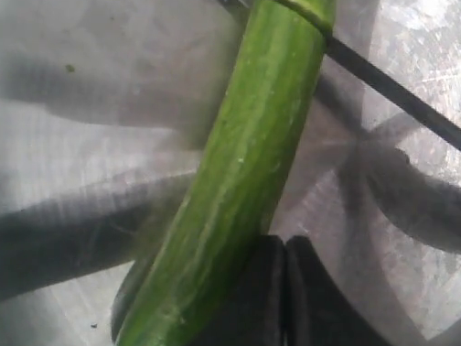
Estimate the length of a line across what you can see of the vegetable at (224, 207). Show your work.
Physical size ≈ 2.2 cm
Edges: (188, 192), (269, 225)
Apparent size = √((269 − 188)² + (225 − 192)²) = 87 px
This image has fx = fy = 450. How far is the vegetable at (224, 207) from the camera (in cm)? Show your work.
Depth = focal length × physical size ÷ apparent size = 450 × 2.2 ÷ 87 = 11.4 cm
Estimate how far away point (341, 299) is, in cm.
8.5
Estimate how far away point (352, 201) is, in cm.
15.5
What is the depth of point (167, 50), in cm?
12.1
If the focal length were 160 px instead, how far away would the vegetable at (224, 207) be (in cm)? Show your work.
Depth = focal length × physical size ÷ apparent size = 160 × 2.2 ÷ 87 = 4.0 cm
